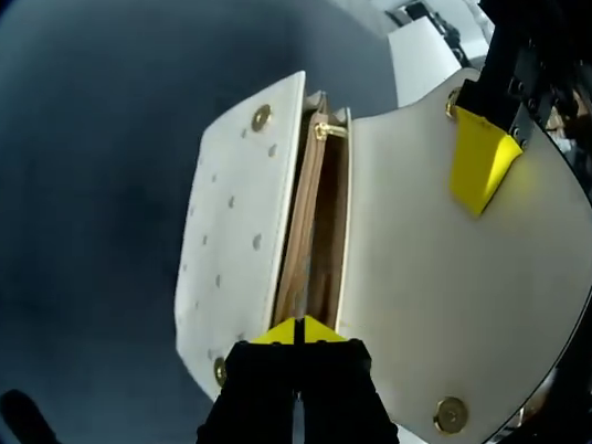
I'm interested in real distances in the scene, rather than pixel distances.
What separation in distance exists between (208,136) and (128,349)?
214mm

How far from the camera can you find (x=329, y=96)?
0.31 meters

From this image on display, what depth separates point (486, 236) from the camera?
0.254 ft

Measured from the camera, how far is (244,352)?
68 millimetres

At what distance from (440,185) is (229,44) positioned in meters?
0.28

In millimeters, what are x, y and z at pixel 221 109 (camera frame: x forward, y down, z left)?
(219, -119, 79)

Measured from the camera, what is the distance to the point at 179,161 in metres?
0.19

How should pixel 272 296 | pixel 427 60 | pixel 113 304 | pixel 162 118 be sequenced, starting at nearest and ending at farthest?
pixel 272 296
pixel 113 304
pixel 162 118
pixel 427 60

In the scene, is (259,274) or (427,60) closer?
(259,274)

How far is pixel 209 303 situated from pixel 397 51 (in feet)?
2.18

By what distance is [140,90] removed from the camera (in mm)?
167

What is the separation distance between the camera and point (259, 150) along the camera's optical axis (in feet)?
0.43

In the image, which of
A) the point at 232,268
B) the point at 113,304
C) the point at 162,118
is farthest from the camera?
the point at 162,118

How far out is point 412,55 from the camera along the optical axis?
0.40m

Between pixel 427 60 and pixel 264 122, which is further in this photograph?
pixel 427 60

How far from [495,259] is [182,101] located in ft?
0.89

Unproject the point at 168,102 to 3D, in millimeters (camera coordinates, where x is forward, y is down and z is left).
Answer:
(186, -120, 127)

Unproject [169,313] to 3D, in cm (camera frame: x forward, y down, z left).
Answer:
(18.0, 8.2, 11.6)

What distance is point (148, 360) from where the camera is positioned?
16.0 cm

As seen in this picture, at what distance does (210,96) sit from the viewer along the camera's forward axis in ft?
0.69

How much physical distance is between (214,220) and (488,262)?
15.8 centimetres

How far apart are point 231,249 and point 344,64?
0.38 m

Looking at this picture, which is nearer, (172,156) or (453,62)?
(172,156)
